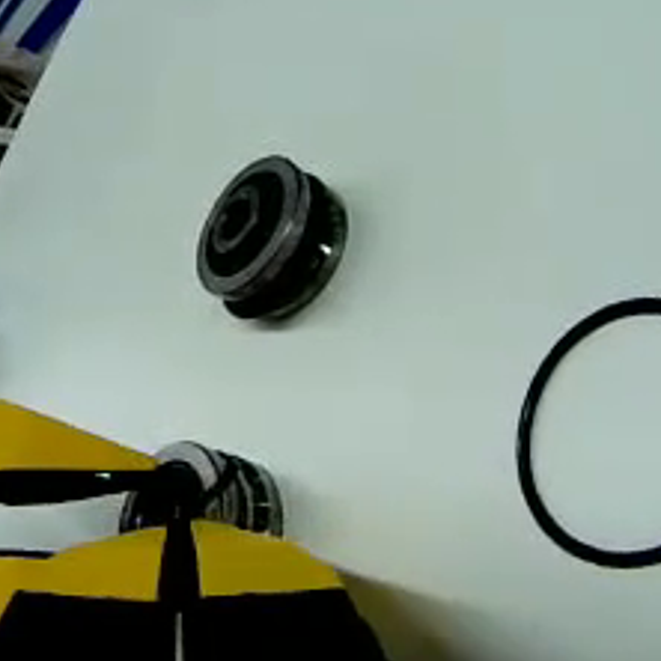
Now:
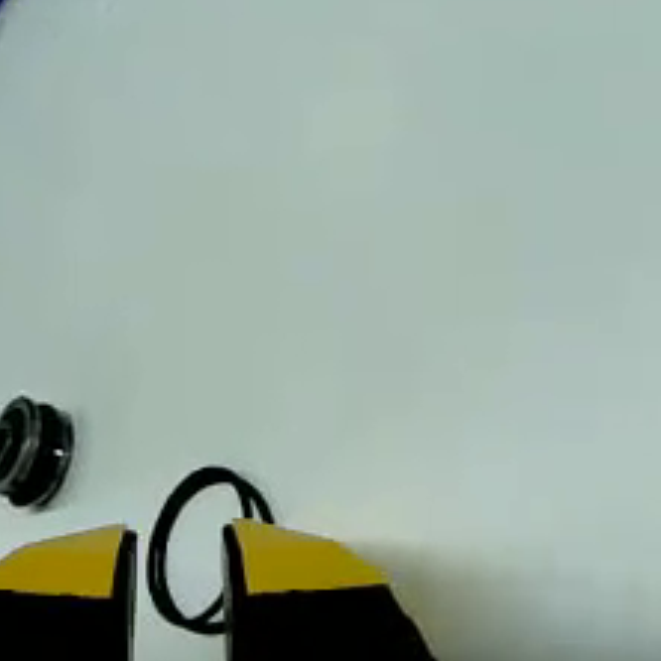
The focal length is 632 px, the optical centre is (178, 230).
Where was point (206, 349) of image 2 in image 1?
[621, 111]
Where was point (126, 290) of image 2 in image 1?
[442, 33]
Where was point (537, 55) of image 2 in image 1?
out of view
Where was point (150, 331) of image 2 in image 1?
[499, 84]
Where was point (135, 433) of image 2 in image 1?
[481, 225]
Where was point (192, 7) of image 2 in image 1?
out of view
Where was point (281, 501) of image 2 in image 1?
out of view
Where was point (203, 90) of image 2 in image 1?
out of view
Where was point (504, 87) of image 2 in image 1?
out of view
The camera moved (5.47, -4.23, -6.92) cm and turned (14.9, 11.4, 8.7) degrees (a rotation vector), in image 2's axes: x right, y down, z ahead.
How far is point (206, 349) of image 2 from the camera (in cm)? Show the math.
Same point in image 1: (621, 111)
Lens distortion: too large to triangulate
Depth by eye ≈ 18.9 cm
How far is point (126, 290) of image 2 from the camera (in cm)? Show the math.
Same point in image 1: (442, 33)
Lens distortion: too large to triangulate
Depth by eye ≈ 25.0 cm
